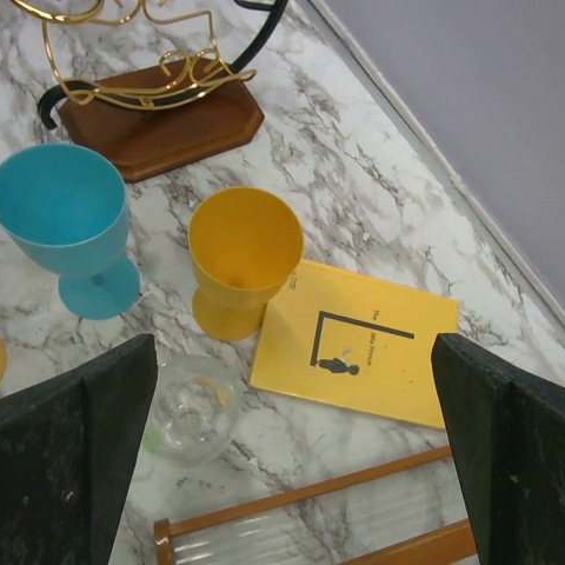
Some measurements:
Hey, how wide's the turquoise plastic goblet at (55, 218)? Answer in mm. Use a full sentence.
The physical width of the turquoise plastic goblet at (55, 218) comes out to 78 mm.
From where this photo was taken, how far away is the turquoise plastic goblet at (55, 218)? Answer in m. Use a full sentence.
The turquoise plastic goblet at (55, 218) lies at roughly 0.364 m from the camera.
